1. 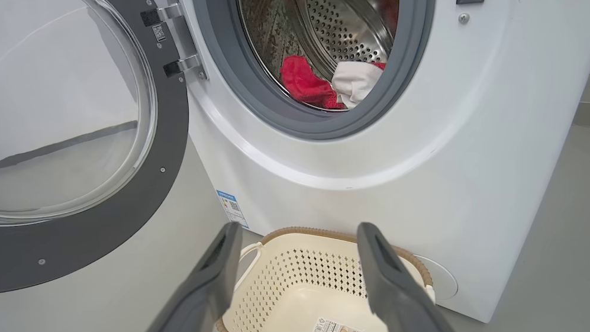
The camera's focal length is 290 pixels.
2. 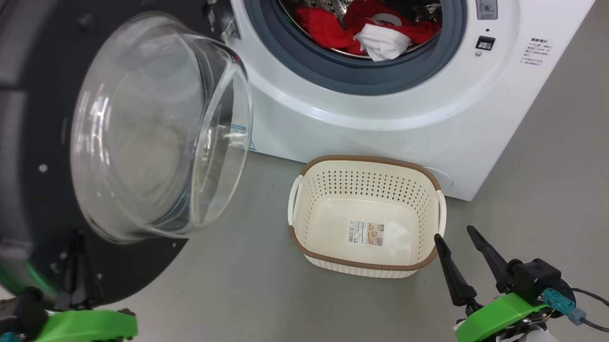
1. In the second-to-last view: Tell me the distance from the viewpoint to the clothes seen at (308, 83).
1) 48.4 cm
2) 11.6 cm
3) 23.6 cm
1) 48.4 cm
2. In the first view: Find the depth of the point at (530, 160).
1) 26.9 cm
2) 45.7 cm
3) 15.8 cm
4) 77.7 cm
1) 26.9 cm
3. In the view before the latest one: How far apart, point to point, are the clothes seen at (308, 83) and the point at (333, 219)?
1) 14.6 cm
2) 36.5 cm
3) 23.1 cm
3) 23.1 cm
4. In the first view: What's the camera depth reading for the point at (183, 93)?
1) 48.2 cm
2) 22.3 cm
1) 48.2 cm
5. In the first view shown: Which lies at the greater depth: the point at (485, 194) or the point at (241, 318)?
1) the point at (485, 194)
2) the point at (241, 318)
2) the point at (241, 318)
